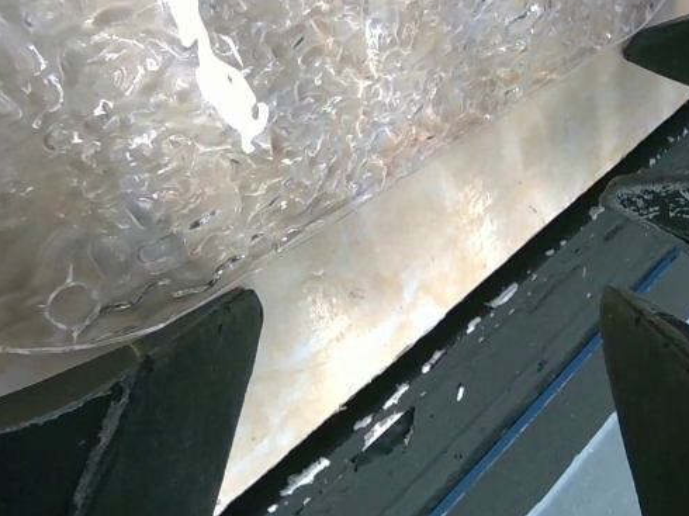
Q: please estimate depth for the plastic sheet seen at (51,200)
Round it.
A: Close to 12 cm.
